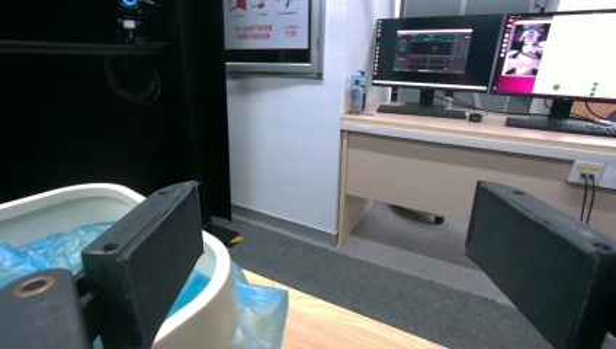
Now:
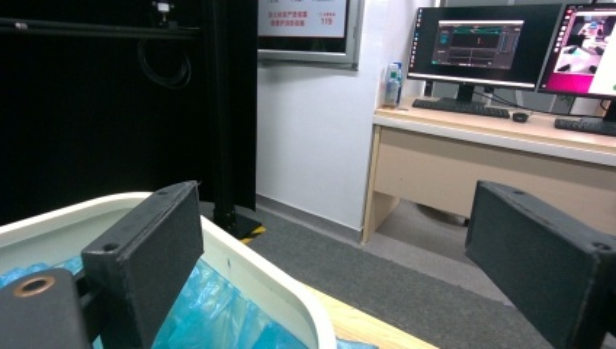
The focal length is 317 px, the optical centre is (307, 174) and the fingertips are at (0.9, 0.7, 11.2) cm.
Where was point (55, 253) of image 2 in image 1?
[19, 237]
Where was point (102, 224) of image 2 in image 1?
[63, 213]
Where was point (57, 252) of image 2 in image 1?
[20, 236]
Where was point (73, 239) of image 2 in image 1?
[34, 225]
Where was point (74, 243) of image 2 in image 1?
[36, 229]
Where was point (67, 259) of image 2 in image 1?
[30, 242]
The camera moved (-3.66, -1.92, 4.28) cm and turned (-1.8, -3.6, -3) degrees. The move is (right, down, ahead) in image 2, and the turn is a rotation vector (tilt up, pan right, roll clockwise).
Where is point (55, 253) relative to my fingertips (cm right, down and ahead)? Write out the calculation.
In image 1: (19, 237)
Lens distortion: small
Corrected for the turn = (19, 237) rotated by (1.8, 3.6, 3) degrees = (52, 210)
Disparity in y = 210 - 253 = -43 px
Pixels from centre = 210 - 174 = 36 px
Depth = (focal length · move down - pixels from centre · move ahead) / disparity = (317 · (-1.92) - 36 · 4.28) / (-43) = (-608.64 - 154.08) / (-43) = -762.72 / (-43) = 17.7 cm
Right of the camera ≈ -14.2 cm
Down from the camera ≈ 4.5 cm
Offset = (right, down, depth) - fingertips = (-14.2, 4.5, 17.7) - (0.9, 0.7, 11.2) = (-15.1, 3.8, 6.5) cm
Would the fingertips close on that exact spot? no
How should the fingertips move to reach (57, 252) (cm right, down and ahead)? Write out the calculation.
In image 1: (20, 236)
Lens distortion: small
Corrected for the turn = (20, 236) rotated by (1.8, 3.6, 3) degrees = (53, 209)
Disparity in y = 209 - 252 = -43 px
Pixels from centre = 209 - 174 = 35 px
Depth = (focal length · move down - pixels from centre · move ahead) / disparity = (317 · (-1.92) - 35 · 4.28) / (-43) = (-608.64 - 149.8) / (-43) = -758.44 / (-43) = 17.6 cm
Right of the camera = (x - centre x) · depth / focal length = (57 - 307) · 17.6 / 317 = -13.9 cm
Down from the camera = (y - centre y) · depth / focal length = (252 - 174) · 17.6 / 317 = 4.3 cm
Offset = (right, down, depth) - fingertips = (-13.9, 4.3, 17.6) - (0.9, 0.7, 11.2) = (-14.8, 3.6, 6.4) cm
Would the fingertips close on that exact spot? no
